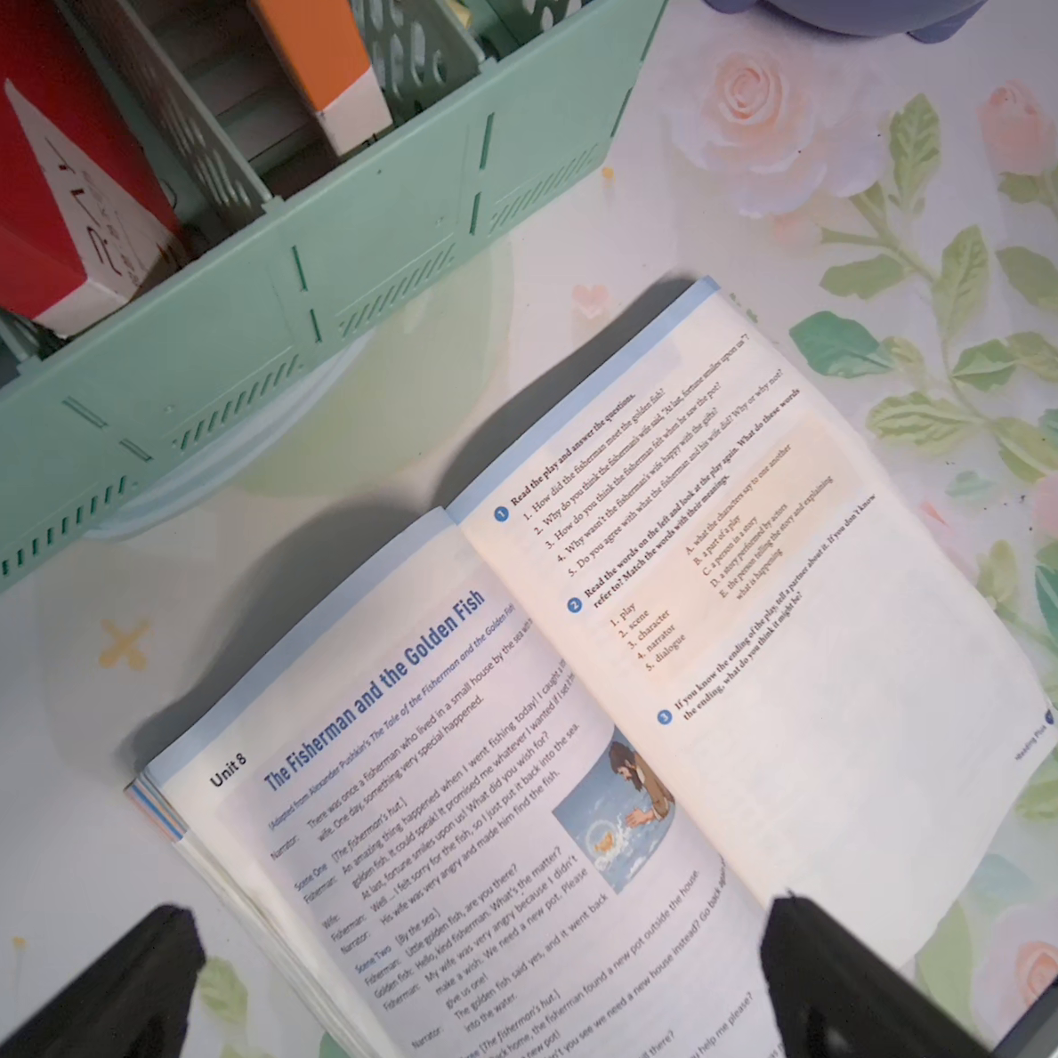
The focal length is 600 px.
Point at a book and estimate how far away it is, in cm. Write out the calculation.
Location: (663, 695)
Edges: (325, 1024), (918, 522)
Size in the image = √((918 − 325)² + (1024 − 522)²) = 777 px
Physical size ≈ 32.4 cm
Distance = focal length × physical size ÷ size in the image = 600 × 32.4 ÷ 777 = 25.0 cm
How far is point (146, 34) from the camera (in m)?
0.174
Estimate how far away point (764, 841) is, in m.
0.255
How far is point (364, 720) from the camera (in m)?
0.229
